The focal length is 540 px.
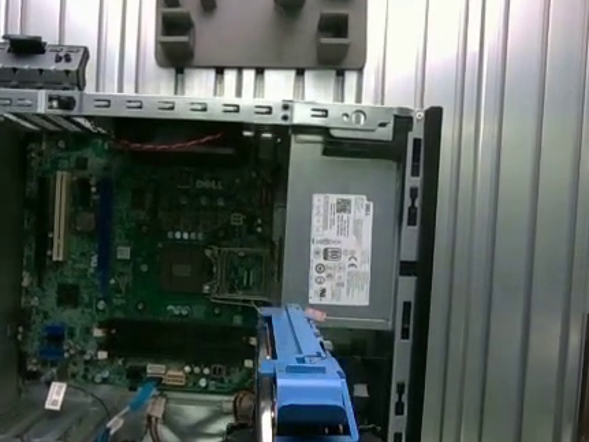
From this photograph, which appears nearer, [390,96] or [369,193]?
[369,193]

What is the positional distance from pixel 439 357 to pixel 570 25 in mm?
352

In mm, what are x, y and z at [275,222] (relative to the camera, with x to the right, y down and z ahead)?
(-19, 2, 521)

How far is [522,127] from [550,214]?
0.293 feet

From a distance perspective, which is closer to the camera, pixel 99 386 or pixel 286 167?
pixel 286 167

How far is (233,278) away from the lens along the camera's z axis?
51.4cm

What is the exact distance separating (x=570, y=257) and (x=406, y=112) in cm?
28.6

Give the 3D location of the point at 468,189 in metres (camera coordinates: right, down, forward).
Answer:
(0.171, -0.030, 0.548)

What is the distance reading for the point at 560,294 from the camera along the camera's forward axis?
0.550 m

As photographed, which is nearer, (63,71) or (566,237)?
(63,71)

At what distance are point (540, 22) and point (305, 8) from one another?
9.14 inches

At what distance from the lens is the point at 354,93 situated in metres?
0.545

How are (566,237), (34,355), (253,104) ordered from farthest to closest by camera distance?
1. (566,237)
2. (34,355)
3. (253,104)

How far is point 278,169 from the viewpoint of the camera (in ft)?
1.697

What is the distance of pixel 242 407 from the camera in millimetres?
507

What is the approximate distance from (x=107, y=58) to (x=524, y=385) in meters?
0.529

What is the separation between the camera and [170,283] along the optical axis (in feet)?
1.680

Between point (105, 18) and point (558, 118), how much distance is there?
45.8 centimetres

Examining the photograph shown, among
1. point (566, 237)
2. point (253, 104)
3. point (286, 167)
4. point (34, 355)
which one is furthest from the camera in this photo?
point (566, 237)

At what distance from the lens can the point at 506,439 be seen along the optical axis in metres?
0.544

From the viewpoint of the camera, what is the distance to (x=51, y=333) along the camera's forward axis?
0.502 meters

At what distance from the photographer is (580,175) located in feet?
1.814

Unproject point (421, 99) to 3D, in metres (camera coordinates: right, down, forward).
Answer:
(0.124, -0.119, 0.548)
